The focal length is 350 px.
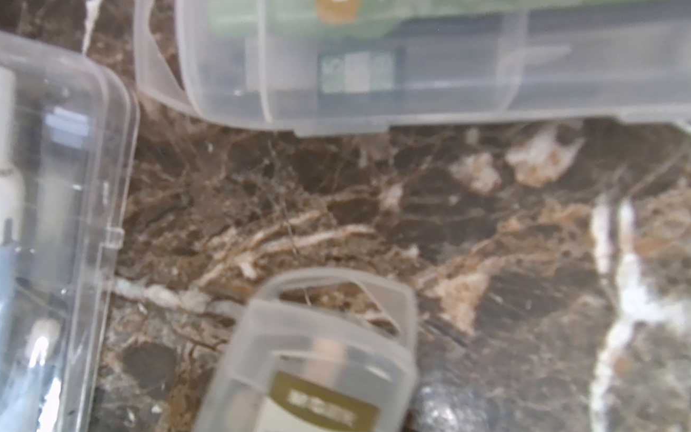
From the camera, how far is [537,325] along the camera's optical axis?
95 millimetres

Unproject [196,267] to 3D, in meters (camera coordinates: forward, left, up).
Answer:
(0.086, 0.039, -0.012)

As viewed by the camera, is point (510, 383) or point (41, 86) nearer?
point (41, 86)

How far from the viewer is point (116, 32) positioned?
0.263ft

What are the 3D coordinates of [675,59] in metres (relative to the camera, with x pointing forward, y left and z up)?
(0.078, -0.058, 0.025)

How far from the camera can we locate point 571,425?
0.099 meters

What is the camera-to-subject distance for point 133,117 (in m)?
0.079

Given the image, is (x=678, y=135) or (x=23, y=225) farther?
(x=678, y=135)

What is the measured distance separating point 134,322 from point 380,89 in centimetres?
8.1

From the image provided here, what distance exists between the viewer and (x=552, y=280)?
0.095m

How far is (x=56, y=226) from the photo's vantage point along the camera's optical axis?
0.073 metres

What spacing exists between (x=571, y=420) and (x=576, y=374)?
0.039 feet

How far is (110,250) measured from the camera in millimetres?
77

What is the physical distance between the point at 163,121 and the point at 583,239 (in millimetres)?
104

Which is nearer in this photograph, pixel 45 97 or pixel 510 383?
pixel 45 97

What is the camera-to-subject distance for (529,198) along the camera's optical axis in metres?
0.093

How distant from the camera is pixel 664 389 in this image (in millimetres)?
100

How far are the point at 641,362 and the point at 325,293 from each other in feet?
0.258

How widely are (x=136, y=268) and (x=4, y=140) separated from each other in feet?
0.129

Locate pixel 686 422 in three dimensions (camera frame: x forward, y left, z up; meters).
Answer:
(0.101, -0.083, -0.049)

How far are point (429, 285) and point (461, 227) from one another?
0.050 ft
